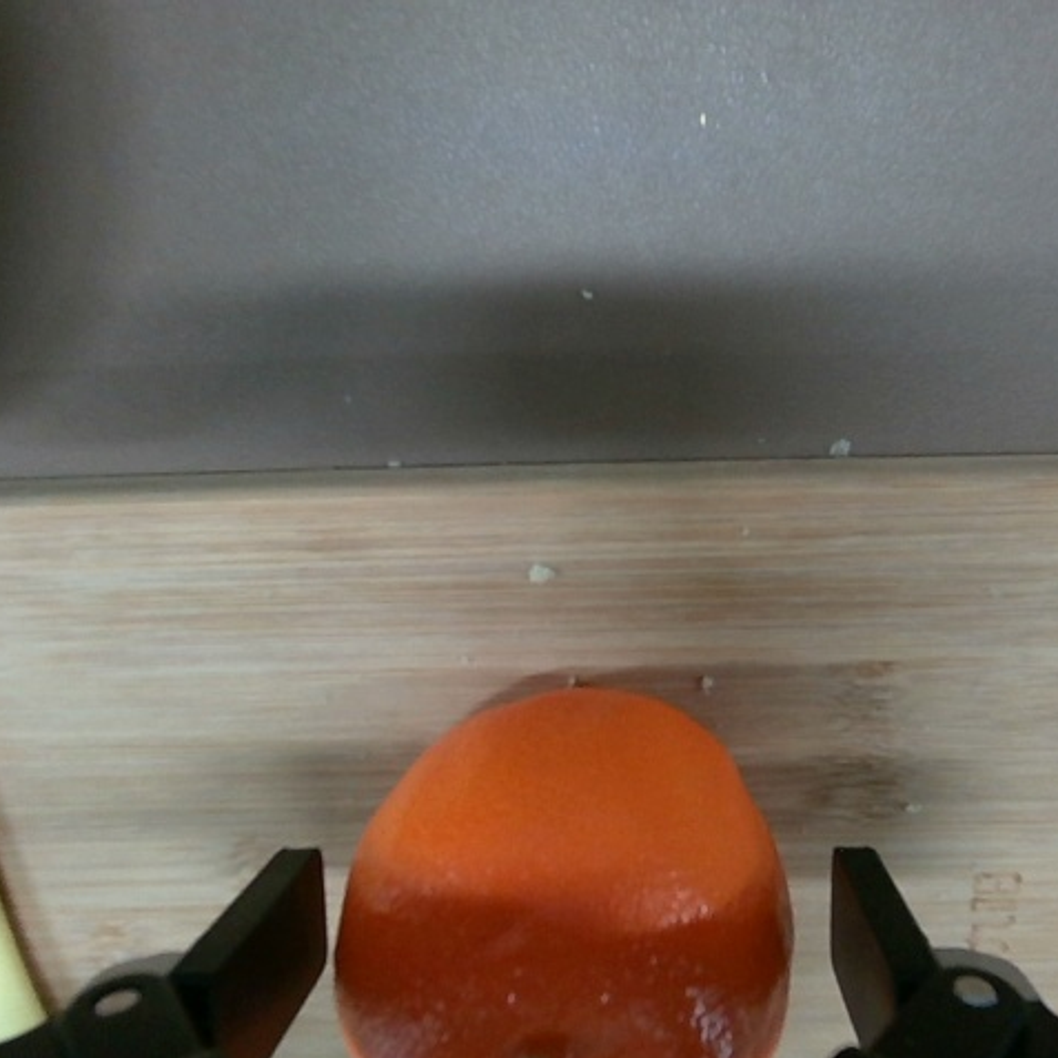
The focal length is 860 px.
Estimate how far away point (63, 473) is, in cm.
16.2
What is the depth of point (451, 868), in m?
0.119
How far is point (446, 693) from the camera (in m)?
0.161
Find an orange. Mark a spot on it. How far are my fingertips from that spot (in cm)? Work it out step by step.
Where the fingertips would meet: pixel (580, 866), depth ~ 16.4 cm
Orange: pixel (566, 888), depth ~ 11.6 cm
Forward = object depth - fingertip depth = 11.6 - 16.4 = -4.8 cm
Right of the fingertips ~ 0.1 cm
Down from the fingertips ~ -1.6 cm
Total distance = sqrt(forward**2 + right**2 + down**2) = sqrt((-4.8)**2 + 0.1**2 + (-1.6)**2) = 5.1 cm
